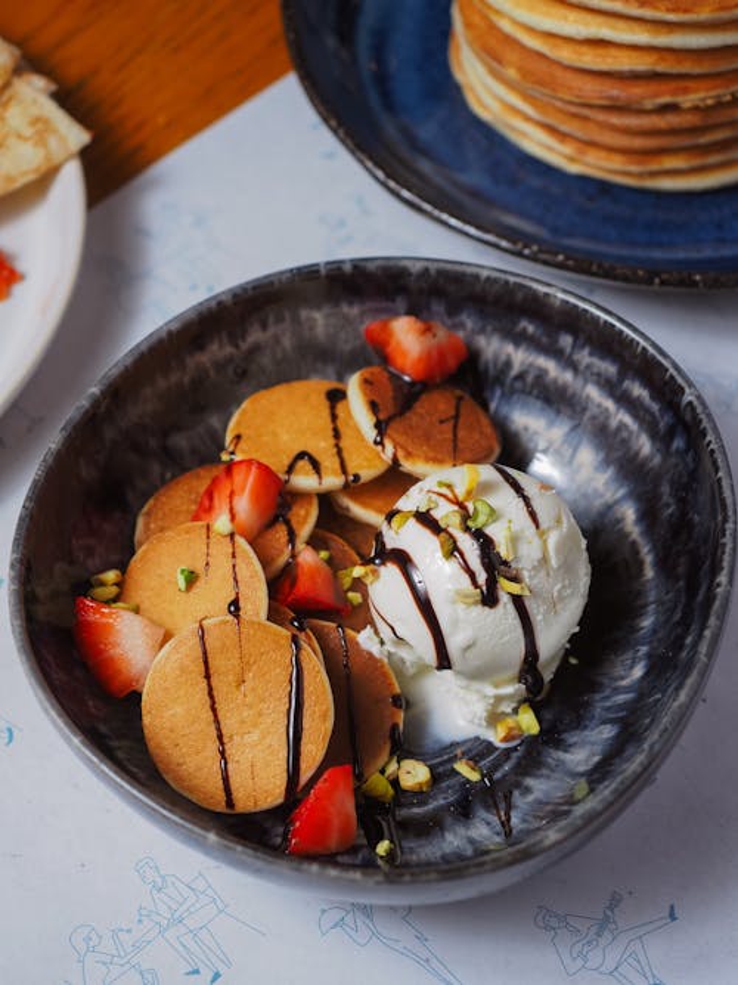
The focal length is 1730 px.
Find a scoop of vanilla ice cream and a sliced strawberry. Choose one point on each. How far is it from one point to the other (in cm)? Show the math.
Scoop of vanilla ice cream: at (476, 595), depth ≈ 42.3 cm
Sliced strawberry: at (115, 644), depth ≈ 42.9 cm
Gap across the image ≈ 9.0 cm
Depth gap = 42.9 - 42.3 = 0.6 cm
Total distance = sqrt(gap across the image^2 + depth gap^2) = sqrt(9.0^2 + 0.6^2) = 9.0 cm
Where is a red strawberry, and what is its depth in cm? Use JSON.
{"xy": [416, 347], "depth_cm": 47.5}
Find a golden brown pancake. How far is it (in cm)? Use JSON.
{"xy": [236, 714], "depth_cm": 41.4}
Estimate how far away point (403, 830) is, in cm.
41.5
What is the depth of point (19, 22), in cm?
55.4
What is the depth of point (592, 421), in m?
0.48
